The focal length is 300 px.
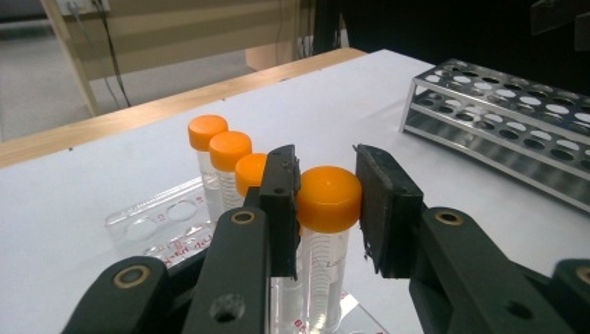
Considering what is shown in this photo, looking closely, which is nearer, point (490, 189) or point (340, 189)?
point (340, 189)

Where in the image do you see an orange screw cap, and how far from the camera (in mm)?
[329, 199], 93 mm

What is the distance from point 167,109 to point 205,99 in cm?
6.1

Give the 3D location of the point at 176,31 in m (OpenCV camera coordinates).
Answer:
(-0.569, -0.650, 1.437)

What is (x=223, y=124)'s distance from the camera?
160mm

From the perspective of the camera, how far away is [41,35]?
3069mm

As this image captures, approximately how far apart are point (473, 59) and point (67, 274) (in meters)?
1.267

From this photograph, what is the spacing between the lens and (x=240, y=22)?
1593mm

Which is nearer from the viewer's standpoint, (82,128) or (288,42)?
(82,128)

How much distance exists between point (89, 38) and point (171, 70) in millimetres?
1078

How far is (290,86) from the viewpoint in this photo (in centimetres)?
49.0

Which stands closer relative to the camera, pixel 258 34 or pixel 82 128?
pixel 82 128

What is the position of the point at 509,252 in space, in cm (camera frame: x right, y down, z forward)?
(17.6, 7.0, 24.5)

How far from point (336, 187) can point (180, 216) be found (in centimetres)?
11.7

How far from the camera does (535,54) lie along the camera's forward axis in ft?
3.038

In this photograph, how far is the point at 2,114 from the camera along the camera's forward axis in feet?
5.866

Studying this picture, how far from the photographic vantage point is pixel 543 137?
1.024 feet

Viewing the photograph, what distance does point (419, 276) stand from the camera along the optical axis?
72 millimetres
